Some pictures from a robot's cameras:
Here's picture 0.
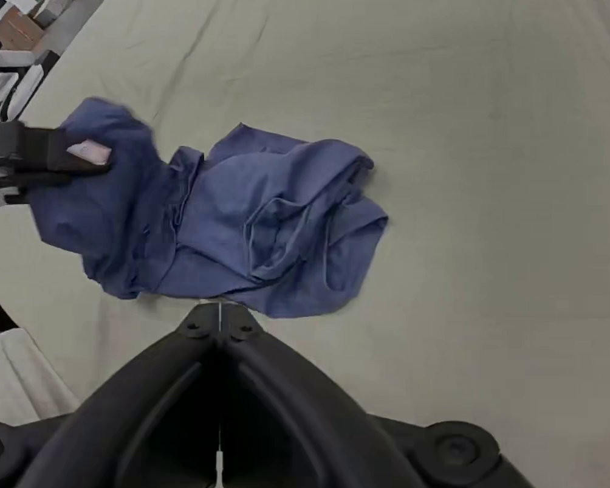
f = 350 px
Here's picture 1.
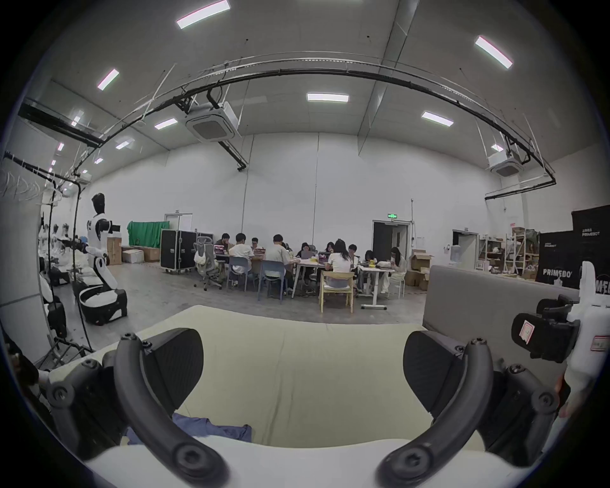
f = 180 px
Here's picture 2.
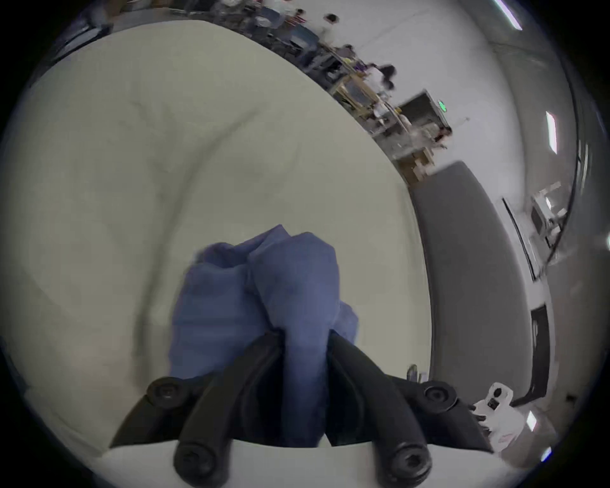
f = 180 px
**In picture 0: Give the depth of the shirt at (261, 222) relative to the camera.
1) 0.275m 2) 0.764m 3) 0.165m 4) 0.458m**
1)

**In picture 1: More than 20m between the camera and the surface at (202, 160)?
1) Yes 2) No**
2)

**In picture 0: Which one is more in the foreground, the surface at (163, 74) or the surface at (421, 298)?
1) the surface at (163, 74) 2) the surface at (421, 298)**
2)

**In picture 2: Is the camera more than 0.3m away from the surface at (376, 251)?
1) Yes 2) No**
1)

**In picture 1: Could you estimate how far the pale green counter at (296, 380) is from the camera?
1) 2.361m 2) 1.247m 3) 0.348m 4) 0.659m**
4)

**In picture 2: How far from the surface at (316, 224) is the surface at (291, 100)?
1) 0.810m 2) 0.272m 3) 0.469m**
3)

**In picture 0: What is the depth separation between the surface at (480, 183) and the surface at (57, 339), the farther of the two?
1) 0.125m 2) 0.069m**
1)

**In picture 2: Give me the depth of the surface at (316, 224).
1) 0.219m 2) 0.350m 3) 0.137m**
2)

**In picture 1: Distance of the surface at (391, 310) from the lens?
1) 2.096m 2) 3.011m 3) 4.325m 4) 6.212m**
2)

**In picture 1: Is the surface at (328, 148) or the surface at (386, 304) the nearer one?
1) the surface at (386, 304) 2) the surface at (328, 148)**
1)

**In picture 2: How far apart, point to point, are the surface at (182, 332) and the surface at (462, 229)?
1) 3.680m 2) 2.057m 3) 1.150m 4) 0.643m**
3)

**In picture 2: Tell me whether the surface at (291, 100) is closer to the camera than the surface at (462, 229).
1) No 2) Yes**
2)

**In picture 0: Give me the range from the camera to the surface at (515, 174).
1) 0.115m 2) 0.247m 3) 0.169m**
2)

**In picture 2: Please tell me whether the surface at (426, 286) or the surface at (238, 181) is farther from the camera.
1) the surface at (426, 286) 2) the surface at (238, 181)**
1)

